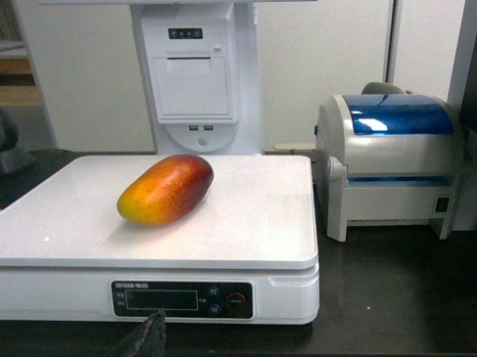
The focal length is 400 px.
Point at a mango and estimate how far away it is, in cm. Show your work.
Location: (165, 190)
Endpoints: (148, 170), (186, 214)
Span in the image = √((186 − 148)² + (214 − 170)²) = 58 px
Actual span ≈ 5.9 cm
Distance from the camera = focal length × actual span / span in the image = 400 × 5.9 / 58 = 40.7 cm
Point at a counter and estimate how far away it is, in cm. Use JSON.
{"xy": [406, 294], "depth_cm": 45.4}
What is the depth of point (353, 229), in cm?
57.8
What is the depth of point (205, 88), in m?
0.596
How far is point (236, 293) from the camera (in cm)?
36.9
